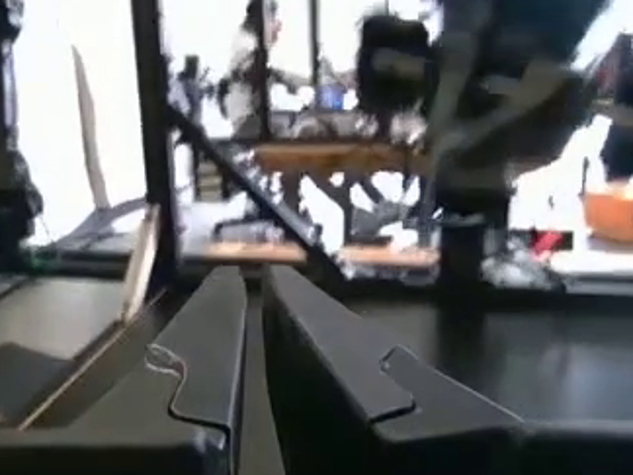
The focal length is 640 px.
The range from the camera to the spot at pixel 409,63 is 412 millimetres.
The distance from the camera to the spot at pixel 213,395 is 64 millimetres.
The range from the camera to the spot at pixel 397,434 is 60 millimetres.
In the depth comparison of the spot at pixel 389,49 and the spot at pixel 229,300, the closer one is the spot at pixel 229,300.
The actual distance between the spot at pixel 409,63 and the spot at pixel 401,55 is close to 7 millimetres.
The distance from the camera to the spot at pixel 401,55 comes out to 413 millimetres.
The real-world distance between the spot at pixel 397,434 and the spot at pixel 229,300 is approximately 37 millimetres.
